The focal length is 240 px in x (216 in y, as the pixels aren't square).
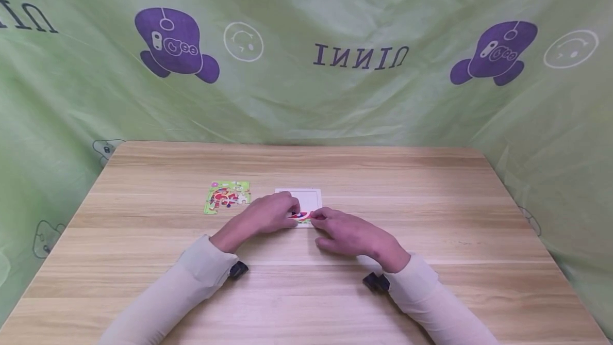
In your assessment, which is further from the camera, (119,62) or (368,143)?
(368,143)

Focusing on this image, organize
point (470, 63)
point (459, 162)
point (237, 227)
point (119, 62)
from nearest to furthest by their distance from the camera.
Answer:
point (237, 227)
point (119, 62)
point (470, 63)
point (459, 162)

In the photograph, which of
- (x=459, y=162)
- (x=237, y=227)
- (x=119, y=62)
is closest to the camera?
(x=237, y=227)

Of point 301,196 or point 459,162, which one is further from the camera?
point 459,162

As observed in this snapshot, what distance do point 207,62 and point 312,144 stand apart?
0.336 meters

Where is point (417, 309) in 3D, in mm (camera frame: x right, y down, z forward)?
(169, 233, 366)

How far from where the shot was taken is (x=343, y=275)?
1.501 ft

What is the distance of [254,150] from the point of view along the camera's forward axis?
2.148 feet

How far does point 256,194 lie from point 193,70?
1.014ft

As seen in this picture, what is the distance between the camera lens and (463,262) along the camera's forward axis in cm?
48.8

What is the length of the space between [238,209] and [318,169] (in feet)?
0.757

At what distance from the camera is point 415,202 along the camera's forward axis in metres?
0.576

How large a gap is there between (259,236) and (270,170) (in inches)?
7.78

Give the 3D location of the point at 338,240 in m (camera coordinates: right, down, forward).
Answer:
(0.054, 0.128, 0.408)

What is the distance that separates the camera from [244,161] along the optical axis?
0.630 metres

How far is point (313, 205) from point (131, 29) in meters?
0.489

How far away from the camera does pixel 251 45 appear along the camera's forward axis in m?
0.442

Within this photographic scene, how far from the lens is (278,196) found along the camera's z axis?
472 millimetres

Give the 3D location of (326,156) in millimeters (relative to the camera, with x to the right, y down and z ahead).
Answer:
(55, -47, 659)

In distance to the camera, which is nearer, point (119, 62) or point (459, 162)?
point (119, 62)

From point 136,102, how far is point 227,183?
0.290 metres

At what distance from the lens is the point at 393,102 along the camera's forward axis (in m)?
0.576

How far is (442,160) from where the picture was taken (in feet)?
2.212
